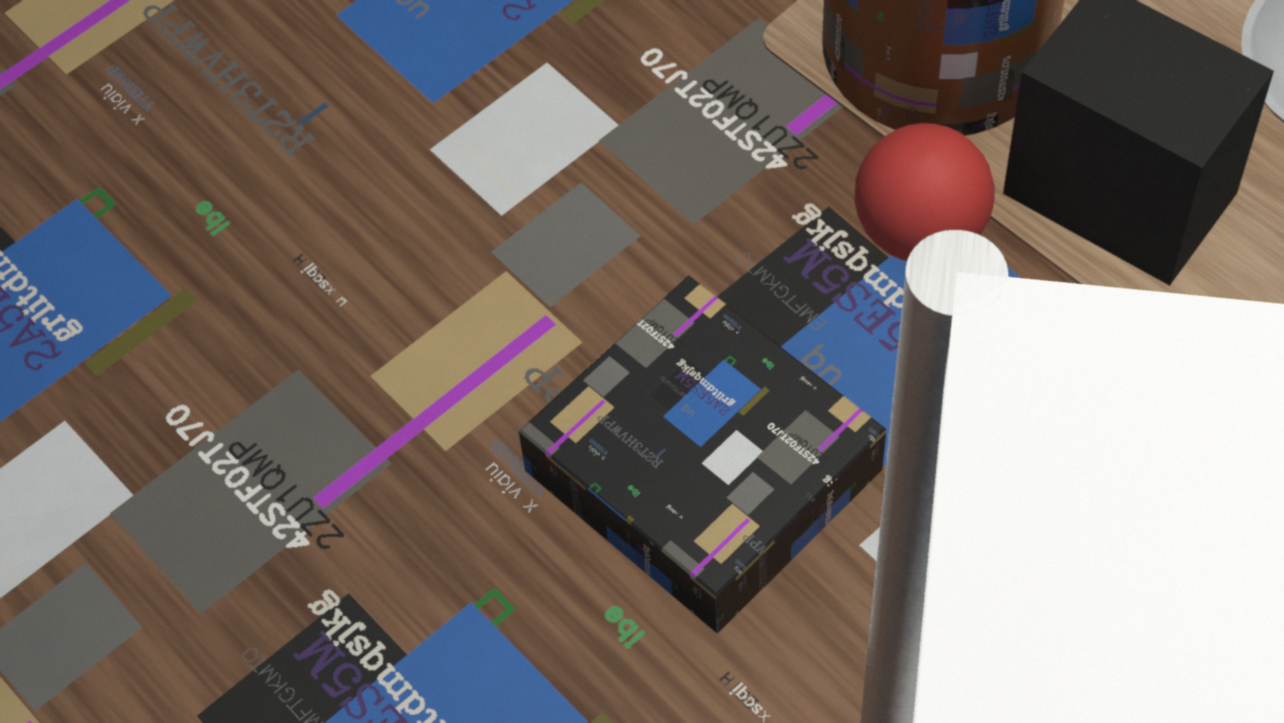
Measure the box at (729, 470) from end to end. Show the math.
Physical size ≈ 8.6 cm
Edge pixels: (598, 359), (811, 539)
Size in the image = √((811 - 598)² + (539 - 359)²) = 279 px
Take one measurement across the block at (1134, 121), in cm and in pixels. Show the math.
Physical size ≈ 7.8 cm
Edge pixels: (1075, 233), (1186, 26)
Size in the image = √((1186 - 1075)² + (233 - 26)²) = 235 px
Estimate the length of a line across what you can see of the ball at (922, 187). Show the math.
Physical size ≈ 4.4 cm
Edge pixels: (857, 210), (988, 164)
Size in the image = √((988 - 857)² + (210 - 164)²) = 139 px
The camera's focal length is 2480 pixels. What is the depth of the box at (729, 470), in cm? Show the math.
Distance = focal length × physical size / size in the image = 2480 × 8.6 / 279 = 76.4 cm
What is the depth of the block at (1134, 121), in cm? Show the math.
Distance = focal length × physical size / size in the image = 2480 × 7.8 / 235 = 82.3 cm
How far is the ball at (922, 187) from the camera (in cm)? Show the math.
Distance = focal length × physical size / size in the image = 2480 × 4.4 / 139 = 78.5 cm
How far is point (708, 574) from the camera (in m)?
0.73
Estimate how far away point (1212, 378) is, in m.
0.43
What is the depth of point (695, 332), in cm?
76.8
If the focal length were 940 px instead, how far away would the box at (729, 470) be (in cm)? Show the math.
Distance = focal length × physical size / size in the image = 940 × 8.6 / 279 = 29.0 cm
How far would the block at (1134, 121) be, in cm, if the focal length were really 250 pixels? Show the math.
Distance = focal length × physical size / size in the image = 250 × 7.8 / 235 = 8.3 cm
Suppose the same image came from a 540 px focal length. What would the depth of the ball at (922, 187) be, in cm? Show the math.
Distance = focal length × physical size / size in the image = 540 × 4.4 / 139 = 17.1 cm
